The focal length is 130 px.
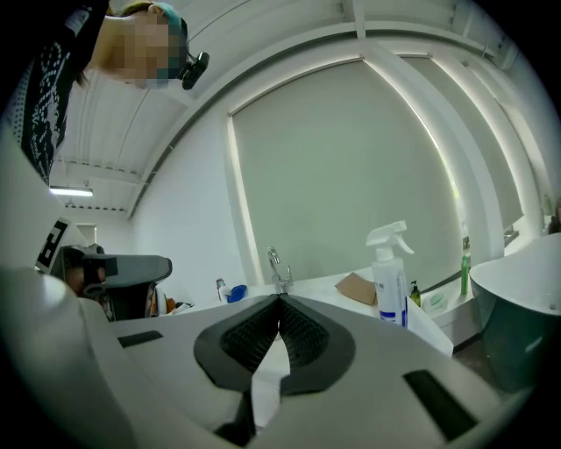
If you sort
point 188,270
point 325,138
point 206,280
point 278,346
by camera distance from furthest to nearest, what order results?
point 188,270 → point 206,280 → point 325,138 → point 278,346

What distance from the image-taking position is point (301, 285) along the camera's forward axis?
66.1cm

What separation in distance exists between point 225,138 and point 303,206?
0.99 meters

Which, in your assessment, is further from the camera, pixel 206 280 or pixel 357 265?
pixel 206 280

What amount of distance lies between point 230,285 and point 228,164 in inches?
38.14

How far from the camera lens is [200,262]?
104.5 centimetres

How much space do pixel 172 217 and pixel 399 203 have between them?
2.13m

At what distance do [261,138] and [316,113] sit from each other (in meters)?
0.51

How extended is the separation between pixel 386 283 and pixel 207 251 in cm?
114.3

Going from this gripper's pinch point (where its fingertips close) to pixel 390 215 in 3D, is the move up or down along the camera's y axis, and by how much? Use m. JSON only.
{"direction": "up", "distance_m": 0.141}

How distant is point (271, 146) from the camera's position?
98.6cm

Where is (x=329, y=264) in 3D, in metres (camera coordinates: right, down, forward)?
(0.313, 0.227, 0.811)

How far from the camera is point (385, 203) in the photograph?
0.68 meters

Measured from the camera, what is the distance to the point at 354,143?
2.438ft

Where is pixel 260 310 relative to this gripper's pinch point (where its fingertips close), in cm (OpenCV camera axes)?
(-0.7, 0.4, -2.2)

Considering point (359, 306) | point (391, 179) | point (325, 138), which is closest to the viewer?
point (359, 306)

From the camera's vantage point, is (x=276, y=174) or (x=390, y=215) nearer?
(x=390, y=215)

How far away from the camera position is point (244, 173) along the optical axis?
1.08m

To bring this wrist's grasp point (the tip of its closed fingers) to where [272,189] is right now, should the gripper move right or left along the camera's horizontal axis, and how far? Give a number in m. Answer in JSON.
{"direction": "left", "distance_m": 0.060}

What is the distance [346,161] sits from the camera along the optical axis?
769 mm

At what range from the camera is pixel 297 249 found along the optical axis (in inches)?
35.14

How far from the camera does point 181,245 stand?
1196mm

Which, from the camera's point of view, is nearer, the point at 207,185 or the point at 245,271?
the point at 245,271

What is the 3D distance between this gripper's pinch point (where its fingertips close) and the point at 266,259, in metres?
0.90

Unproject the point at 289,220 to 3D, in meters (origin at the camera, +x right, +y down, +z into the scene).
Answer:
(0.062, -0.063, 0.919)

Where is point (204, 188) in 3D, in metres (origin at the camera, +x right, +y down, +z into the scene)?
(-0.674, -0.359, 1.041)

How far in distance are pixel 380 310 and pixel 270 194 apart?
93.4 cm
